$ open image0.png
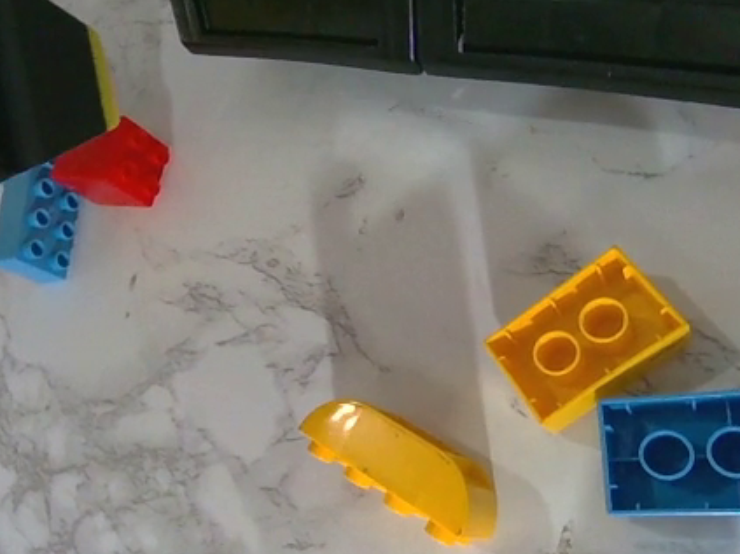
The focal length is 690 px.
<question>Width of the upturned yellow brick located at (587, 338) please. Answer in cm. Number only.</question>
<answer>3.4</answer>
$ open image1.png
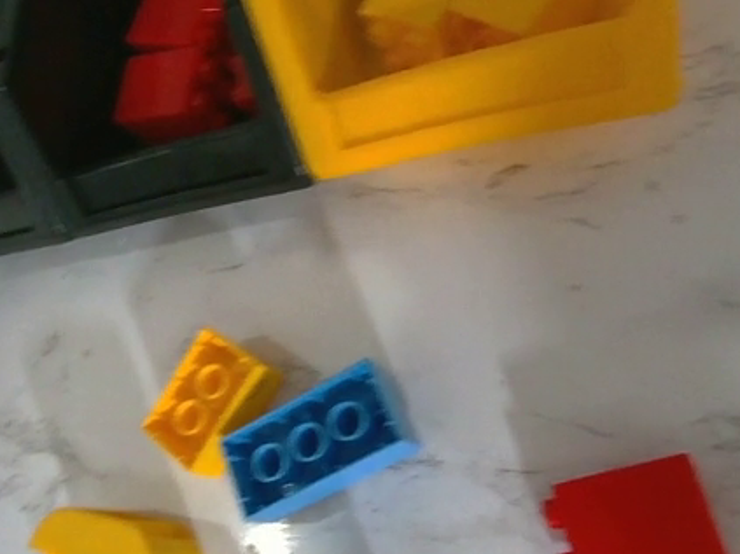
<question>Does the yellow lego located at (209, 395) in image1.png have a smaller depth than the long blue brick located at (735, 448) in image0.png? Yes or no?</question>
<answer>No</answer>
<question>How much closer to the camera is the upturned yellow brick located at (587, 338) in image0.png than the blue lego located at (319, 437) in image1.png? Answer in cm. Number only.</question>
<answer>3.8</answer>
